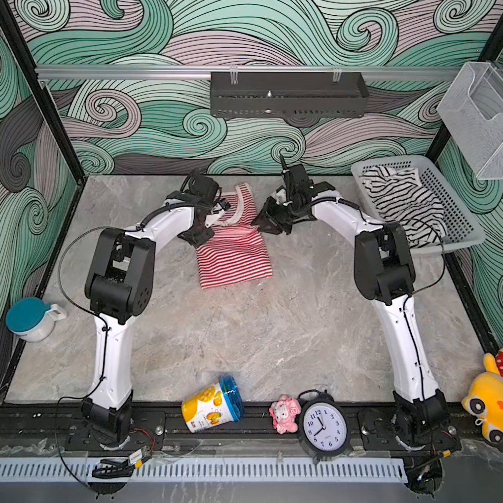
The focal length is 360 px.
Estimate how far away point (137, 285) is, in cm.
55.8
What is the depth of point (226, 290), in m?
0.96
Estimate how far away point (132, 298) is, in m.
0.56
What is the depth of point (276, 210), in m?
0.95
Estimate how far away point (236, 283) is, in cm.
96.2
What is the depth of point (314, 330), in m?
0.89
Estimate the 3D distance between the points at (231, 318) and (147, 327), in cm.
21.1
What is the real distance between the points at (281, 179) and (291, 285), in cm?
40.2
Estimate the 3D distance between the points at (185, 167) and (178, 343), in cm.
59.8
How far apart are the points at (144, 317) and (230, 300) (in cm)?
22.2
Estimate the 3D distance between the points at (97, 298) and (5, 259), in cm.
46.5
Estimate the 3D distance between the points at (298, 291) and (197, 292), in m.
0.27
